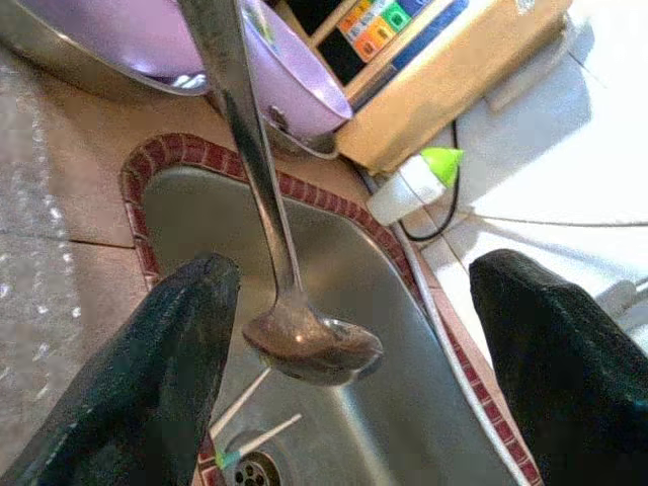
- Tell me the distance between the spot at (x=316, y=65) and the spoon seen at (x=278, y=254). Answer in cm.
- 34.4 cm.
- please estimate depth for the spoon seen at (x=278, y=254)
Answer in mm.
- 111 mm.
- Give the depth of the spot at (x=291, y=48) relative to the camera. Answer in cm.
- 39.5 cm.
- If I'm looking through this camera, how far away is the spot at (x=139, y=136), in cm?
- 21.7 cm.
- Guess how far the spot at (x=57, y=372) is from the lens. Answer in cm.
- 11.7 cm.
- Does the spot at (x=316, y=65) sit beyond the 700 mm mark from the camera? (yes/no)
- No.
